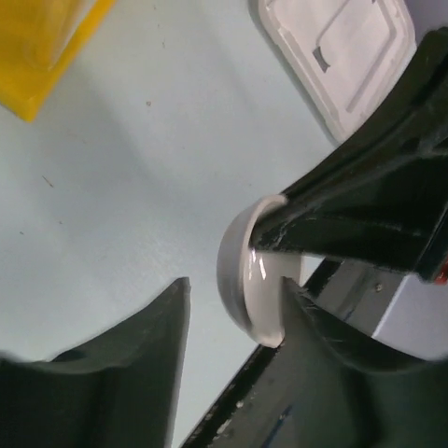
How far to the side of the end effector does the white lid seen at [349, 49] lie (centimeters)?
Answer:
right by 15.5 cm
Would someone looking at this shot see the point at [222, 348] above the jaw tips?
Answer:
no
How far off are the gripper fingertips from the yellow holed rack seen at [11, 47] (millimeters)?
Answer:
208 mm
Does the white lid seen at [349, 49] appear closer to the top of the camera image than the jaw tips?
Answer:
yes
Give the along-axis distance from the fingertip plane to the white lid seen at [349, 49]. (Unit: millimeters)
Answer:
409 mm
